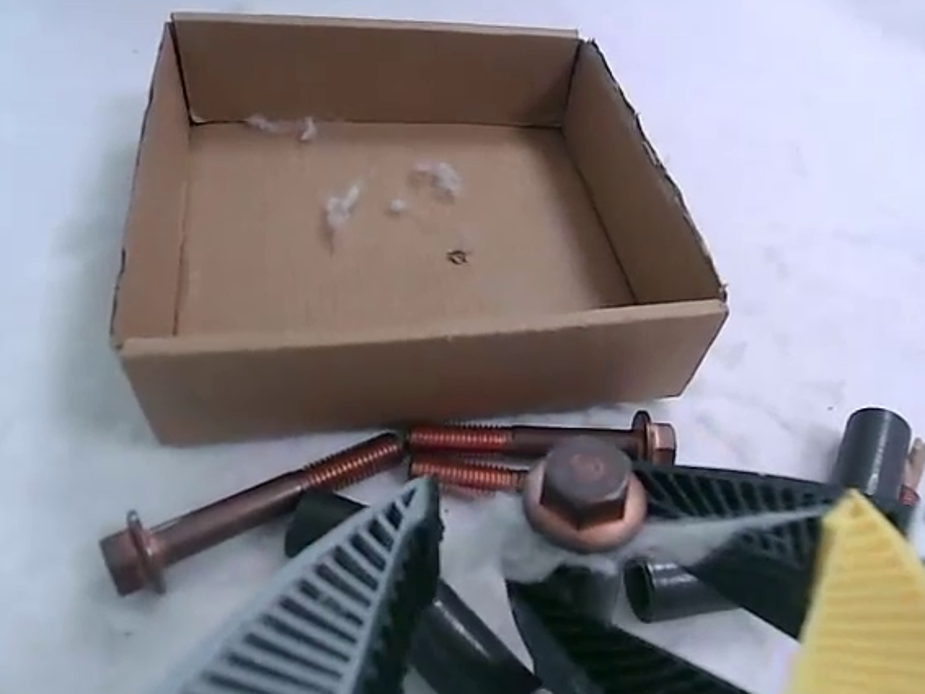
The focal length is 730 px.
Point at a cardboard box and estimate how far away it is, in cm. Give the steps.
Position in the image: (420, 376)
Opposite edges: (124, 229), (697, 229)
Apparent span = 697 - 124 = 573 px
True span: about 15.8 cm
Distance from the camera = focal length * true span / apparent span = 730 * 15.8 / 573 = 20.1 cm
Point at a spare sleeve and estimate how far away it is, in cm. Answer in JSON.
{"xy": [876, 449], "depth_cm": 20.8}
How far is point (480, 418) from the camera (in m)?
0.218
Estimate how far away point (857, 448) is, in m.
0.210
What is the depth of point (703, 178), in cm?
28.2
